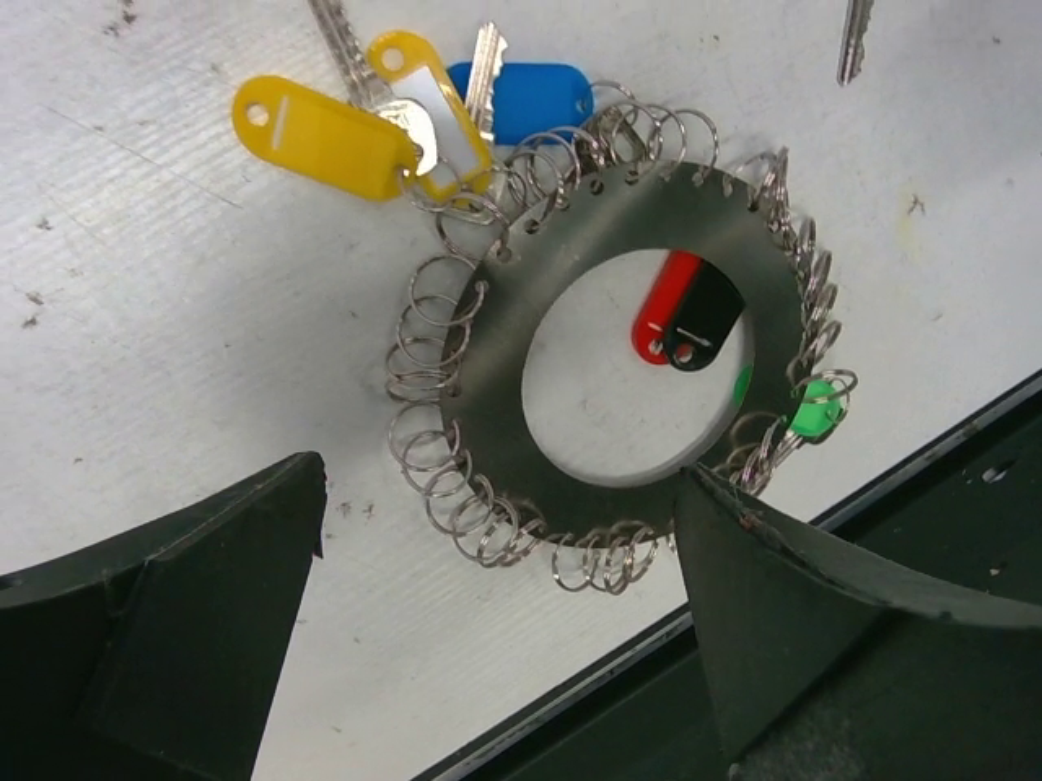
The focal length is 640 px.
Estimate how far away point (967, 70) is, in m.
0.23
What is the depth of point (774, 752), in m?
0.09
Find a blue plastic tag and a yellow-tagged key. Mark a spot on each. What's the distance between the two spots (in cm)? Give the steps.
Blue plastic tag: pixel (538, 96), depth ~ 18.5 cm
Yellow-tagged key: pixel (310, 134), depth ~ 16.9 cm
Gap in the image plane ~ 6.4 cm
Depth gap = 18.5 - 16.9 = 1.6 cm
Distance = sqrt(gap in the image plane**2 + depth gap**2) = sqrt(6.4**2 + 1.6**2) = 6.6 cm
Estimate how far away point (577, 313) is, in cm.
21.4
